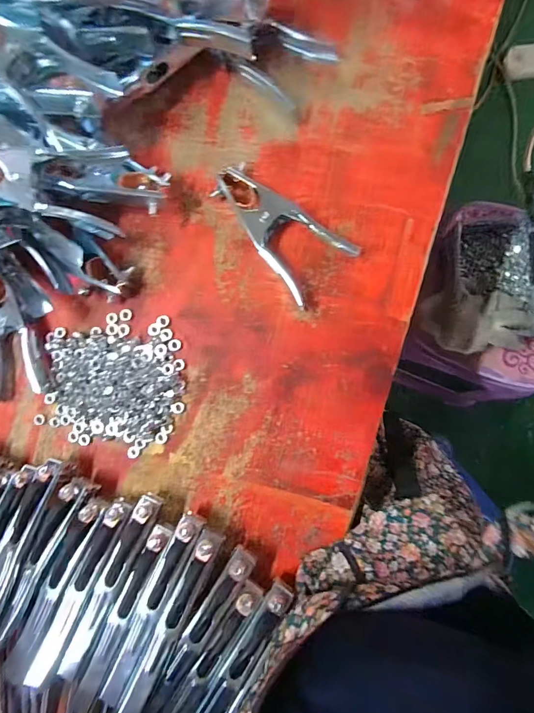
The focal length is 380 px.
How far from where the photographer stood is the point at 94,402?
413 millimetres

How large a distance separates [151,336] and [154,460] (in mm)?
138

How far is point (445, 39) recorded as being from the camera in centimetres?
38.3

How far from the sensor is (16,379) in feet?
1.488

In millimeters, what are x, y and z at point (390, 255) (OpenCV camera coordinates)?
(126, -103, 391)

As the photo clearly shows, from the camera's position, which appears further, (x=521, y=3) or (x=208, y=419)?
(x=521, y=3)

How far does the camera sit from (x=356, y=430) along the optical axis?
0.392 m

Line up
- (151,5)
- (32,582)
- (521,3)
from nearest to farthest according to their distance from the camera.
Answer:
(151,5) < (32,582) < (521,3)

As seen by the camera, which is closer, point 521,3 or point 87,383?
point 87,383

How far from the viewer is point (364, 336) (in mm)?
395

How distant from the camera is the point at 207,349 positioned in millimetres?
415

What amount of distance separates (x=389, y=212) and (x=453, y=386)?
0.671 m

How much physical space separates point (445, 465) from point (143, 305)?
438mm

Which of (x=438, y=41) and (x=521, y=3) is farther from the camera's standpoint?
(x=521, y=3)

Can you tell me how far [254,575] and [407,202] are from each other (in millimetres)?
418

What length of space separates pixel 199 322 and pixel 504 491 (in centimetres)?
103.1

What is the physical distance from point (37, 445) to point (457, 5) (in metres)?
0.645

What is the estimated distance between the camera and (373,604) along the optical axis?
0.272 meters

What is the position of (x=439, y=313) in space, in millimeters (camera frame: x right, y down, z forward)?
(277, -69, 616)

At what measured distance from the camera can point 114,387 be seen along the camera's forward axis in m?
0.403

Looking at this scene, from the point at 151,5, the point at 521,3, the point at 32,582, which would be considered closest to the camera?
the point at 151,5

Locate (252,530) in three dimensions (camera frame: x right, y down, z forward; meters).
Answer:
(-0.016, 0.185, 0.404)

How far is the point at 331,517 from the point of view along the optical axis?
391 mm
